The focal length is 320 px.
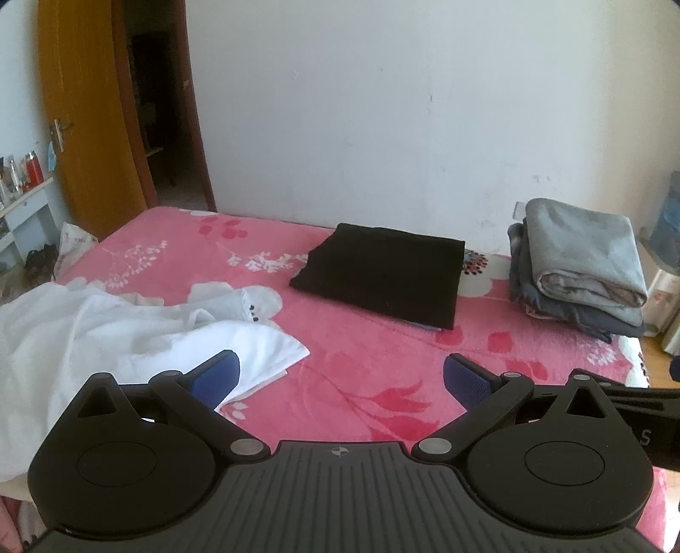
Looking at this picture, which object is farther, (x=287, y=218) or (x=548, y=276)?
(x=287, y=218)

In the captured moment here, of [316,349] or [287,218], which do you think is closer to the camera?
[316,349]

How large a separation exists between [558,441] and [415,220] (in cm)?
145.0

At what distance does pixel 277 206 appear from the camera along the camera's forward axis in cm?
172.2

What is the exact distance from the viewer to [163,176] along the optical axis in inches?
105.66

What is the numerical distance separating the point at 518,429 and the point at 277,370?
15.38 inches

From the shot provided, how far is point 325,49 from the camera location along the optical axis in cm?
109.0

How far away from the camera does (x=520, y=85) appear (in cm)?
88.7

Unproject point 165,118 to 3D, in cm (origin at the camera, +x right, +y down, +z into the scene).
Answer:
(-151.9, -134.2, 217.1)

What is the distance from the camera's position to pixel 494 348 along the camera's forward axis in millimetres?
449

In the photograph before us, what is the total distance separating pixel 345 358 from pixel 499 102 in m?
1.119

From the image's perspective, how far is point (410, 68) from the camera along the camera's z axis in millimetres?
1026

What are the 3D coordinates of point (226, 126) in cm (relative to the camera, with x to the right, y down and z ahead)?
(-62.5, -80.8, 151.6)

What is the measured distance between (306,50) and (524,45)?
90.7cm

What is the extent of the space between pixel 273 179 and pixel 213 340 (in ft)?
4.569

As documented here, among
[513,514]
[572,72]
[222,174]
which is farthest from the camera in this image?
[222,174]

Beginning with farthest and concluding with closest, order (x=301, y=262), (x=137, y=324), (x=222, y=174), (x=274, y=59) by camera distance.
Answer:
(x=222, y=174)
(x=274, y=59)
(x=301, y=262)
(x=137, y=324)

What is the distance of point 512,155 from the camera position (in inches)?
42.24

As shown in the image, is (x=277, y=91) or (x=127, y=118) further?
(x=127, y=118)

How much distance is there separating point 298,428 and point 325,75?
1326mm

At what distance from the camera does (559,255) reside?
0.407 meters

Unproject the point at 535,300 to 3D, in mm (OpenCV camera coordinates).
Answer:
(301, 43, 415)

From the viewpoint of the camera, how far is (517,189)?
114.9 centimetres
